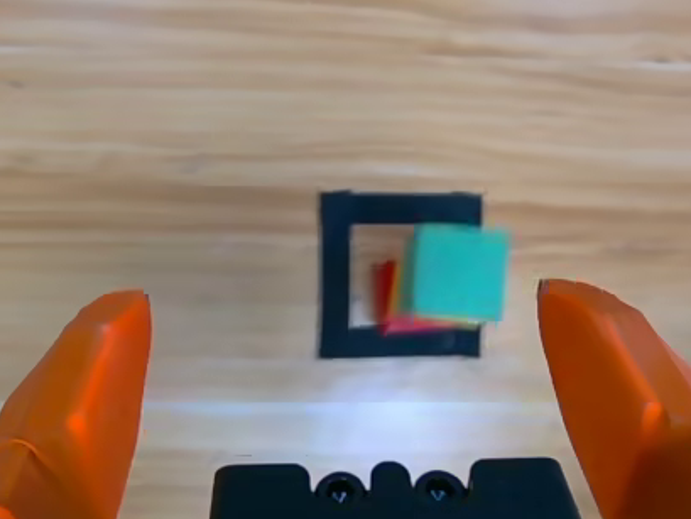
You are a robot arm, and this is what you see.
measured depth of pixel [668, 442] ... 0.099 meters
range to pixel [680, 120] ... 0.432 meters
depth order pixel [636, 492] vs pixel [495, 125] - farther ... Pixel [495, 125]
range offset pixel [200, 470] behind pixel [88, 384] ... 0.291 meters
pixel [485, 0] z-depth ... 0.426 meters
